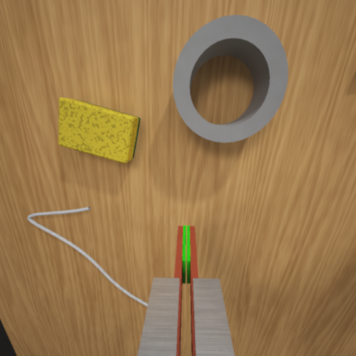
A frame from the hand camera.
**Question:** Tell me the distance between the point at column 55, row 346 and the sponge @ column 97, row 130. I need it in inches. A rough figure will do. Tell me briefly.
**Answer:** Roughly 22 inches.

**Question:** Please compute the straight-line distance between the point at column 302, row 184 and the point at column 259, row 148. I need it in inches. A rough figure will do. Tell me briefly.
**Answer:** I'd say 3 inches.

**Question:** is the sponge @ column 97, row 130 closer than 6 inches to the camera
**Answer:** no

**Question:** Camera distance of the point at column 55, row 346? I need it in inches. A rough figure will do. Tell me briefly.
**Answer:** Its depth is about 17 inches.

**Question:** Guess how far the point at column 312, row 181 is from the lens. I need it in inches. A rough figure will do. Tell me briefly.
**Answer:** Its depth is about 9 inches.

**Question:** Find the depth of the point at column 89, row 74. I need it in inches. A rough figure will do. Tell me briefly.
**Answer:** Its depth is about 9 inches.

